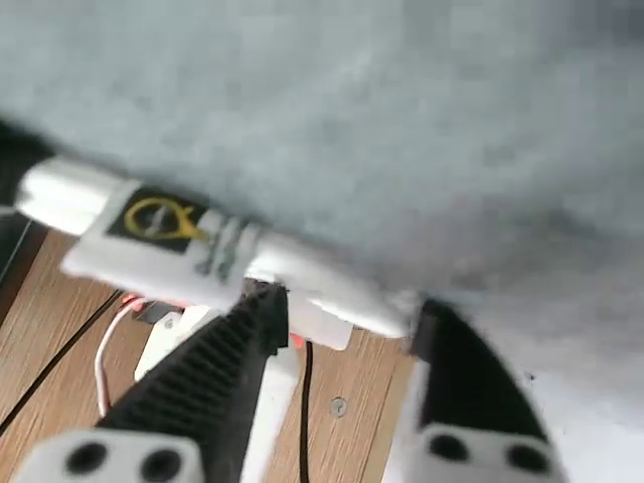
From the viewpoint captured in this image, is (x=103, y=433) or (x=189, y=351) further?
(x=189, y=351)

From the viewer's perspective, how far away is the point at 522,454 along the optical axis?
2.97 inches

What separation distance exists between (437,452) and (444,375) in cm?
2.2

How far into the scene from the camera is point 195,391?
9.3 centimetres

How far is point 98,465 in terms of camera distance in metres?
0.072

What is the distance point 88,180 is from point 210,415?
0.062 meters

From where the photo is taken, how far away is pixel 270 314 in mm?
125

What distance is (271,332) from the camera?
0.413ft

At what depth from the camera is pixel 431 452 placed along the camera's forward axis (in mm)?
74

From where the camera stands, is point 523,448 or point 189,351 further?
point 189,351

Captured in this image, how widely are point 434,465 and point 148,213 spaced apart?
7.7cm

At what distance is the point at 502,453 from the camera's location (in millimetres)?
74

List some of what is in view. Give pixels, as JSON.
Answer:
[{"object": "white labelled tube", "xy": [152, 226]}]

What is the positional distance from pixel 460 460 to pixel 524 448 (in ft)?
0.038

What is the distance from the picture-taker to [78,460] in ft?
0.239

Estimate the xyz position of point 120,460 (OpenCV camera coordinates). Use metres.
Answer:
(-0.031, 0.035, 0.072)

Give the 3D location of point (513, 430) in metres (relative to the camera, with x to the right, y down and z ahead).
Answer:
(0.035, 0.034, 0.080)
